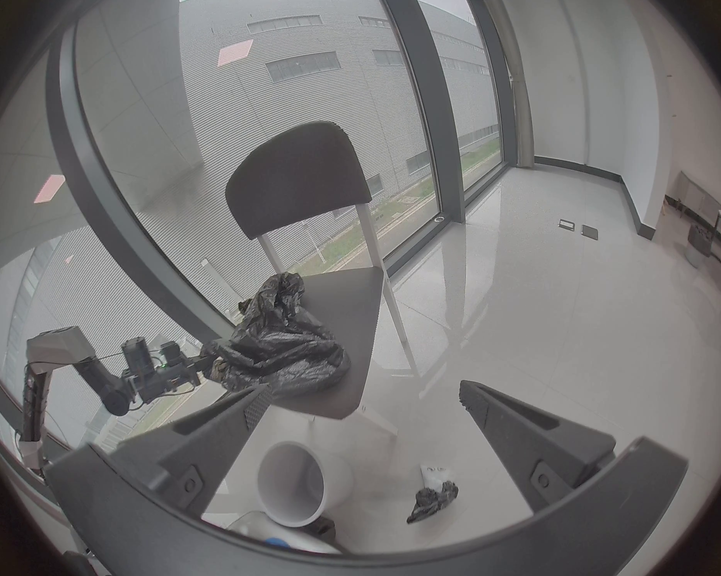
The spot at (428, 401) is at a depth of 0.613 m.
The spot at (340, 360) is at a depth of 0.324 m.
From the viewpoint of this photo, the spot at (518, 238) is 1.000 m away.
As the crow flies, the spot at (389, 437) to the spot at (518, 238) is 1.253 m.
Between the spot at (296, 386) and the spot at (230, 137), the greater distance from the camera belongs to the spot at (230, 137).
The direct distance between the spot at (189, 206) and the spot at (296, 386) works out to 0.664 m.
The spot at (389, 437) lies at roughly 0.571 m from the camera.
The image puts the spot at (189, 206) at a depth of 0.512 m.
